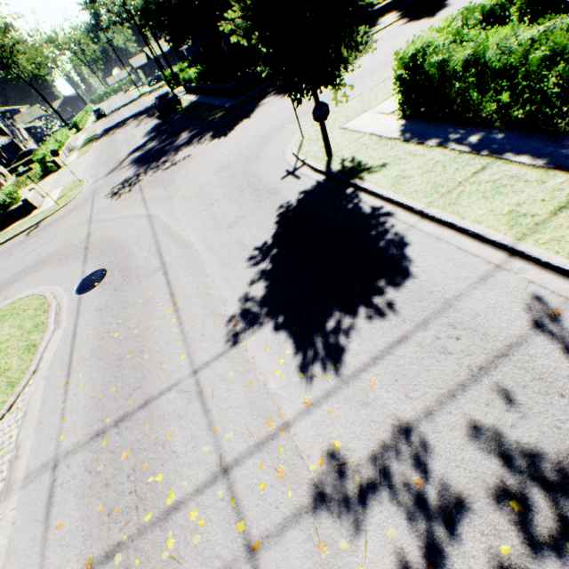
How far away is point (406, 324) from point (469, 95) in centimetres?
712

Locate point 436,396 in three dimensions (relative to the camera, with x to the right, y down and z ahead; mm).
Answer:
(1895, 1386, 3535)

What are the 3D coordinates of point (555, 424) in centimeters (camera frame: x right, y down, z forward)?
(284, 147, 298)

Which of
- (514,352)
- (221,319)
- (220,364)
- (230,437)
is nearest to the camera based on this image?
(514,352)

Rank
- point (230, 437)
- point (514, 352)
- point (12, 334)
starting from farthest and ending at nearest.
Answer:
point (12, 334) > point (230, 437) > point (514, 352)

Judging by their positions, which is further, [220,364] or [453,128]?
[453,128]

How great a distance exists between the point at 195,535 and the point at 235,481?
693 millimetres

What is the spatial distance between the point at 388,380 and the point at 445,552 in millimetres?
1695

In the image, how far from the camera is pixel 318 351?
4.52m

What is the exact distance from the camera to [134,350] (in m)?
6.07

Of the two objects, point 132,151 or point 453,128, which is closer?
point 453,128

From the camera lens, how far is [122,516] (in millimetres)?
3857

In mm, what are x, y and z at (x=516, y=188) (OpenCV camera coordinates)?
(4309, -1788, 5273)

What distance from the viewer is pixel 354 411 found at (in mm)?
3746

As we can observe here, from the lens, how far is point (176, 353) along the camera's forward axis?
5582 millimetres

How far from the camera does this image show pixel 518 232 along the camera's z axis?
4.61 meters

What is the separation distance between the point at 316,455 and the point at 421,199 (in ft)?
17.2

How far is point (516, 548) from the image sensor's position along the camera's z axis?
2.52 m

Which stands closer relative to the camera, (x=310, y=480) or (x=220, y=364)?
(x=310, y=480)

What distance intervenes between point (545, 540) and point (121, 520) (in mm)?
4765

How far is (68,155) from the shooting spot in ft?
109

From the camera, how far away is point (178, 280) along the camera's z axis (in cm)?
733

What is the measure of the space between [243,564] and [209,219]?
8.15m
